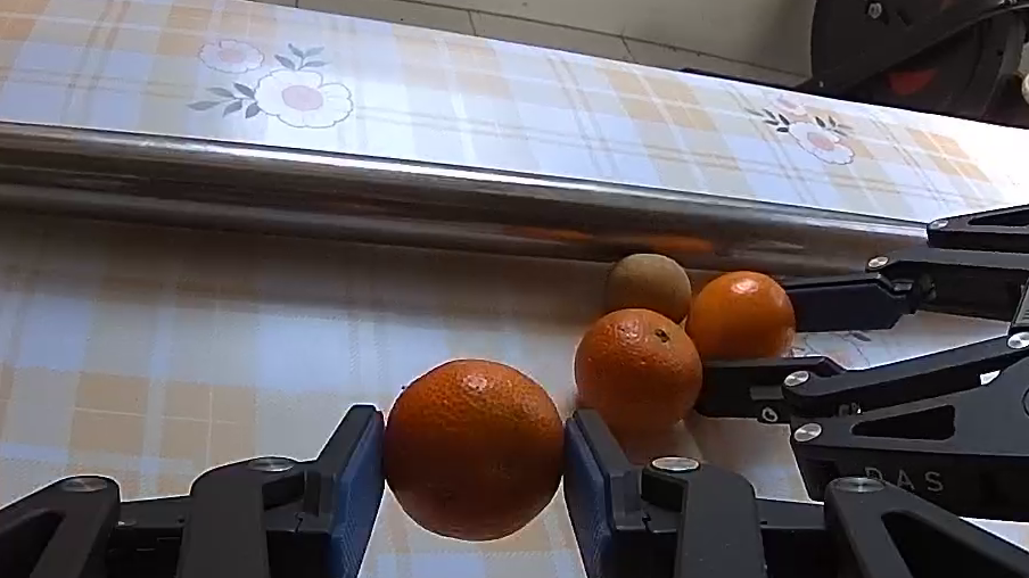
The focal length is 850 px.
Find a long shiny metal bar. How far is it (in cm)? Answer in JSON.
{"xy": [26, 167], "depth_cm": 22.9}
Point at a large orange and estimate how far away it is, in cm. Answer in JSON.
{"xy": [475, 434], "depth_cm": 14.0}
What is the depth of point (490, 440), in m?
0.140
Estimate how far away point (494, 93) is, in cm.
36.7
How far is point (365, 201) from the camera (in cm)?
25.8
